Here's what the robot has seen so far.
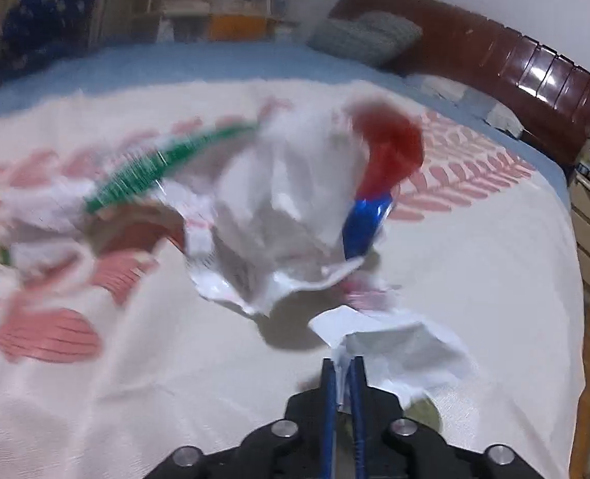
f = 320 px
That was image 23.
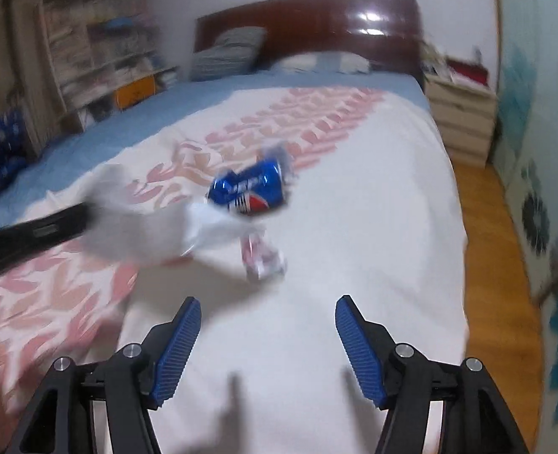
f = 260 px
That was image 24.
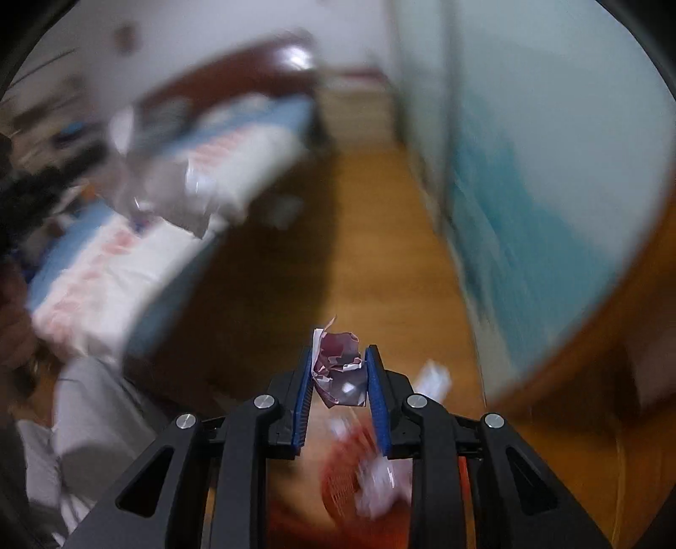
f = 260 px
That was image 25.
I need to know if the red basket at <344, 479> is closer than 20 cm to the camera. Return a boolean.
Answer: false
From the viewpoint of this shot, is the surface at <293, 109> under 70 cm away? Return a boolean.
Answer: false
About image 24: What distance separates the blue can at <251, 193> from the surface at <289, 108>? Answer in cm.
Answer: around 55.2 cm
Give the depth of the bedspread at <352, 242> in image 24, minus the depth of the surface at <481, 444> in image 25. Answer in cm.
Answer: 18.3 cm
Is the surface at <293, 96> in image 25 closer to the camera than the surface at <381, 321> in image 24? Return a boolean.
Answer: false
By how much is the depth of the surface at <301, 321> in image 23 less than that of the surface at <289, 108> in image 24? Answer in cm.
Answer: 58.0 cm
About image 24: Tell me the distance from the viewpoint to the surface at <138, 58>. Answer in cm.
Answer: around 191.6 cm
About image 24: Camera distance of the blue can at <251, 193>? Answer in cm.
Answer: around 29.9 cm
